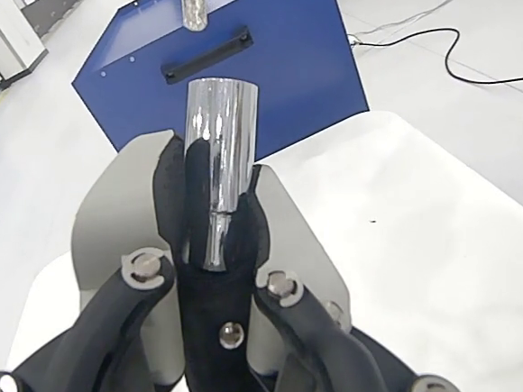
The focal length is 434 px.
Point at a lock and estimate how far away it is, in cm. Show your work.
Position in the image: (221, 119)
Edges: (215, 234), (223, 78)
Size in the image = sqrt((223 - 215)^2 + (234 - 78)^2) = 156 px
True size ≈ 4.1 cm
Depth = focal length * true size / size in the image = 434 * 4.1 / 156 = 11.4 cm
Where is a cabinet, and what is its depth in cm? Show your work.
Position in the image: (288, 52)
Edges: (97, 122), (340, 12)
Size in the image = sqrt((340 - 97)^2 + (122 - 12)^2) = 267 px
True size ≈ 40.3 cm
Depth = focal length * true size / size in the image = 434 * 40.3 / 267 = 65.5 cm
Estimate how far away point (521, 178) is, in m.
1.18
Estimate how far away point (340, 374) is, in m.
0.07
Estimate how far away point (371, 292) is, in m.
0.39
